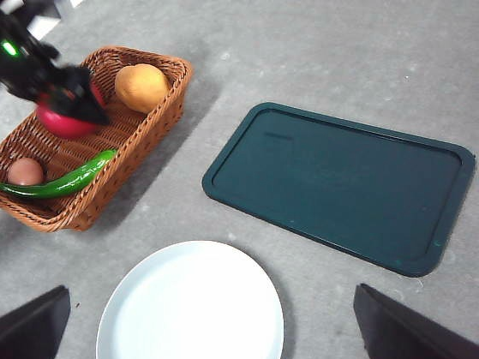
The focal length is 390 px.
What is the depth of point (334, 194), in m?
0.426
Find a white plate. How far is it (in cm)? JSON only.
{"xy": [190, 338], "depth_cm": 37.6}
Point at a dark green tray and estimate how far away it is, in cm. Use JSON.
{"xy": [374, 193], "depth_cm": 41.4}
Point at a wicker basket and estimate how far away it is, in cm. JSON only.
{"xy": [42, 214], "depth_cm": 46.1}
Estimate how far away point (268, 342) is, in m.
0.354
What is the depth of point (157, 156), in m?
0.531
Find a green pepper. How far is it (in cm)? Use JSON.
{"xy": [78, 179], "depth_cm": 49.0}
